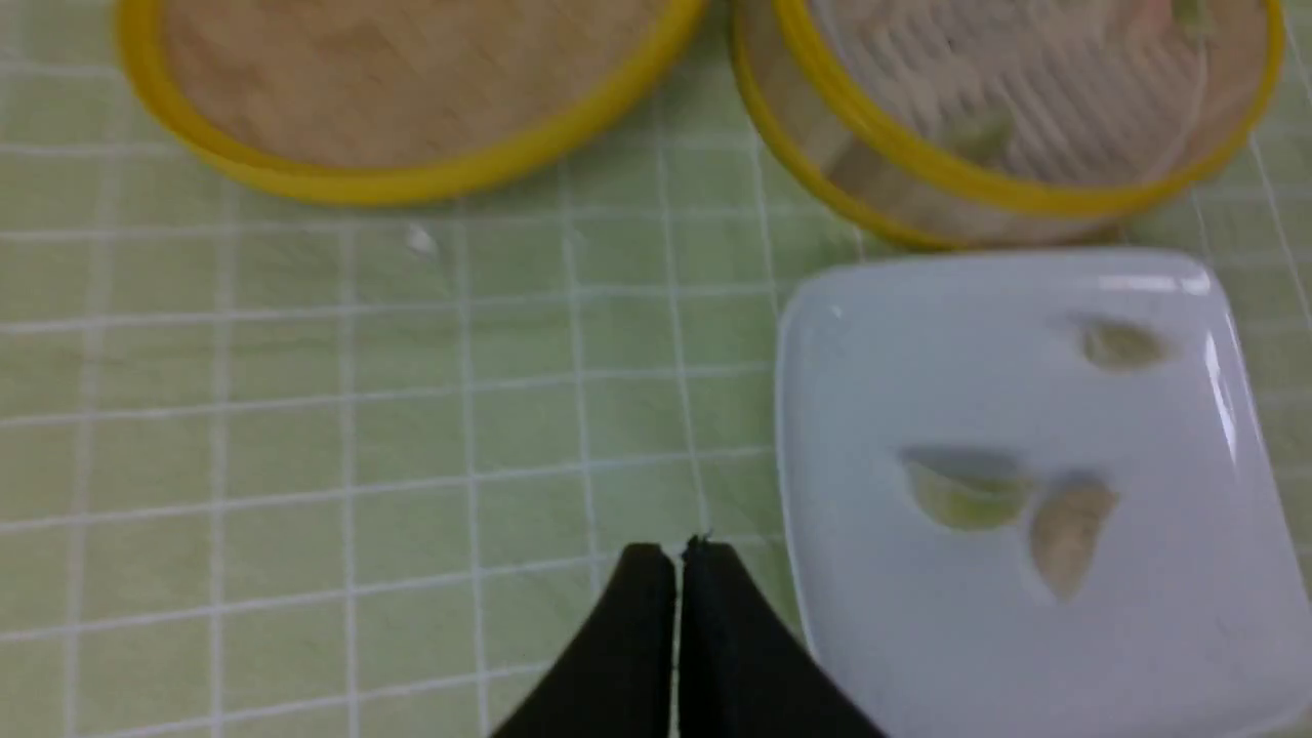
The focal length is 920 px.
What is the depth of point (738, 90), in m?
0.459
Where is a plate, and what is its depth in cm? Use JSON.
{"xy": [931, 355], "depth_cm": 43.0}
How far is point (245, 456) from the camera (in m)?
0.366
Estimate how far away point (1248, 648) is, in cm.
42.2
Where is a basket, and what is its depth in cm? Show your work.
Position in the image: (986, 121)
Opposite edges: (755, 123), (1256, 123)
Apparent span = 1256 - 755 = 501 px
Physical span ≈ 22.7 cm
Depth = focal length * physical span / apparent span = 920 * 22.7 / 501 = 41.7 cm
